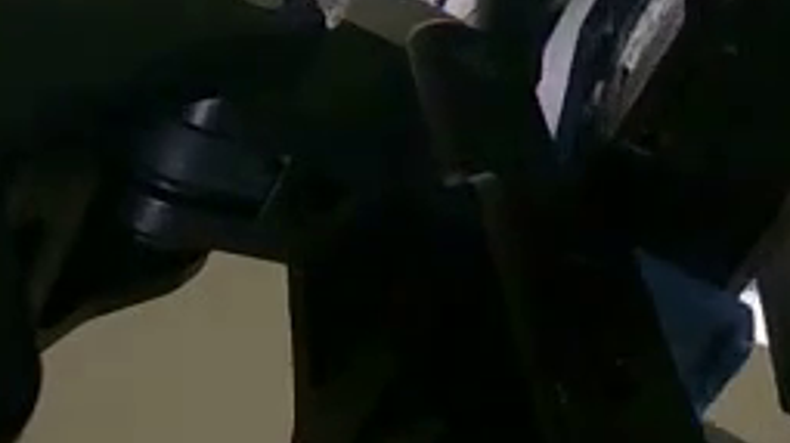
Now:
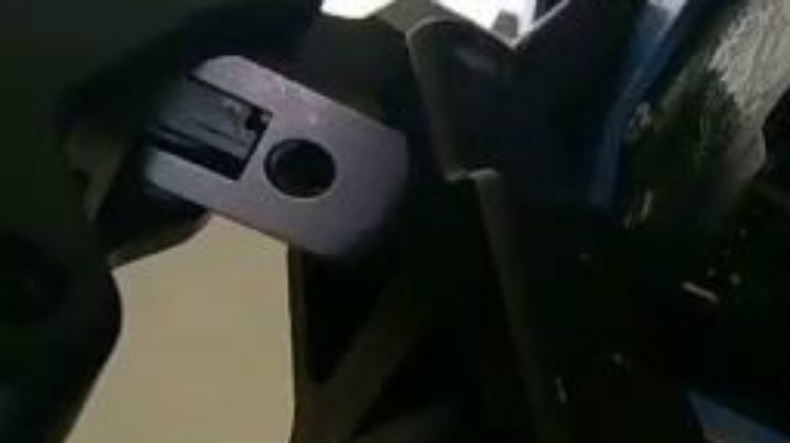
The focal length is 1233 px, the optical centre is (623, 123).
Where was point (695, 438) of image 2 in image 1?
on the gripper
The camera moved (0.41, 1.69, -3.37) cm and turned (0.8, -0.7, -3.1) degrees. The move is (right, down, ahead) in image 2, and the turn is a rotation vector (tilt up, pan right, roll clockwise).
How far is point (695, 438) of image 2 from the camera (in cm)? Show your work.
Match in image 1: it moves with the camera, so can't triangulate
Estimated depth ≈ 8.3 cm
